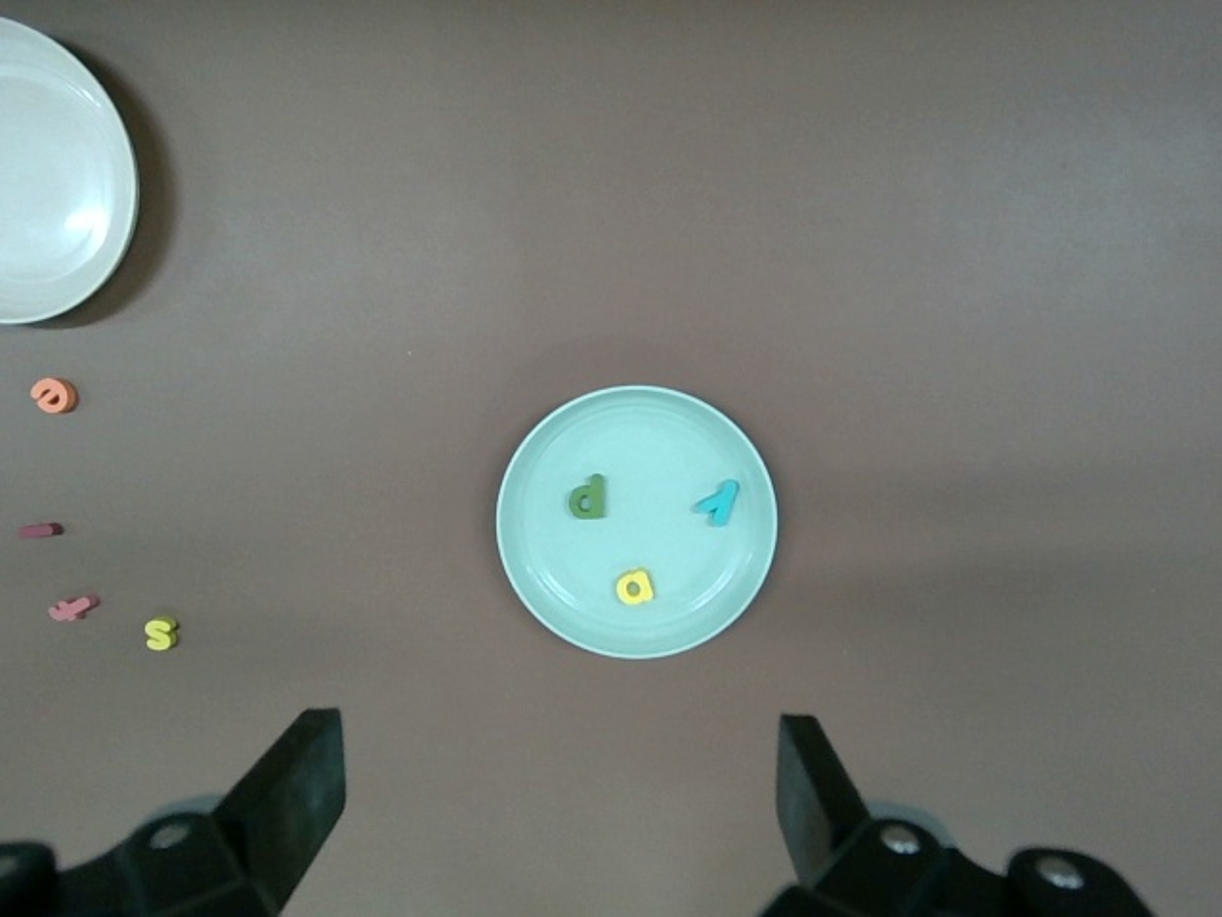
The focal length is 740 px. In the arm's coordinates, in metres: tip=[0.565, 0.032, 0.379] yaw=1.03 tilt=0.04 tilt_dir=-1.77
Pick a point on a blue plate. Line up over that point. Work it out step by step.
Blue plate: at (638, 495)
Going straight down, the gripper lands at: (615, 476)
Error right in the image ≈ 0.016 m
Error up in the image ≈ -0.015 m
Image right, in the arm's axes = (cos(yaw), sin(yaw)) = (cos(1.03), sin(1.03)) = (0.515, 0.857)
Image up, in the arm's axes = (-sin(yaw), cos(yaw)) = (-0.857, 0.515)
Move = error right * image right + error up * image up = 0.016 * (0.515, 0.857) + (-0.015) * (-0.857, 0.515) = (0.021, 0.006) m
New position = tip + move = (0.565, 0.032) + (0.021, 0.006) = (0.586, 0.038) m
Length of the move = sqrt(0.021^2 + 0.006^2) = 0.022 m
Lined up before the move (within 0.02 m)? 0.022 >= 0.02, so no
